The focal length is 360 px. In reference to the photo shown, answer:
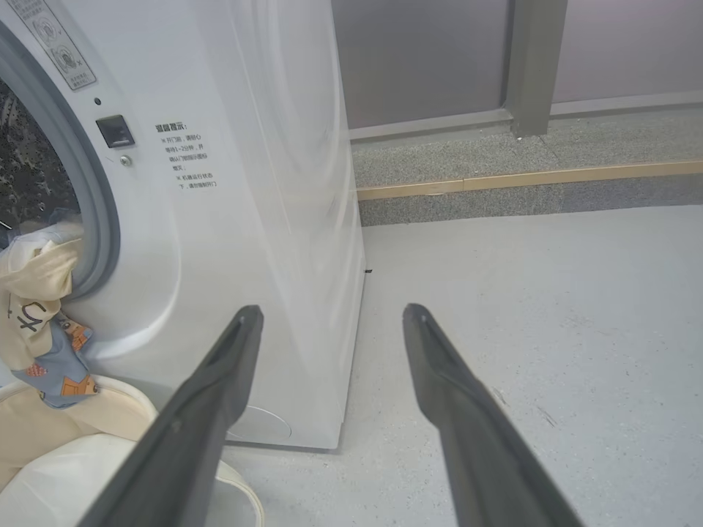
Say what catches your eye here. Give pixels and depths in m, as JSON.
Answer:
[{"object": "raised kerb", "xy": [562, 176], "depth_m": 0.885}]

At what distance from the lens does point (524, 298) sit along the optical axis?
0.73 m

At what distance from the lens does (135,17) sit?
0.650ft

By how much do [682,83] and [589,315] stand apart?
2.654 feet

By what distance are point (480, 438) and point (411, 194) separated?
897 mm

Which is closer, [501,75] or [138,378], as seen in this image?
[138,378]

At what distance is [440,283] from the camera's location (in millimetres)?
787

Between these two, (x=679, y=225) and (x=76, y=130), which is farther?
(x=679, y=225)

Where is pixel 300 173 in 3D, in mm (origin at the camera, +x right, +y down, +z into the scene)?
(-53, -91, 367)

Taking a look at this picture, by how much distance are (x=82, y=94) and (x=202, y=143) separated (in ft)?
0.32

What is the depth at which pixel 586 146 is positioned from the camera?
3.098ft

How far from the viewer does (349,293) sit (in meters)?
0.61

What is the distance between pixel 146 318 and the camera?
38.6 cm

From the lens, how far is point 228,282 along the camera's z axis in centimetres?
31.8

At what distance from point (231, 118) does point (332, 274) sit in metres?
0.29

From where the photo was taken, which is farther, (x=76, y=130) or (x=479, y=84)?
(x=479, y=84)

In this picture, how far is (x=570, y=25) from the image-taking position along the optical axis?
92.1cm

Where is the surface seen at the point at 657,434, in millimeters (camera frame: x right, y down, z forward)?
(419, 235, 499)
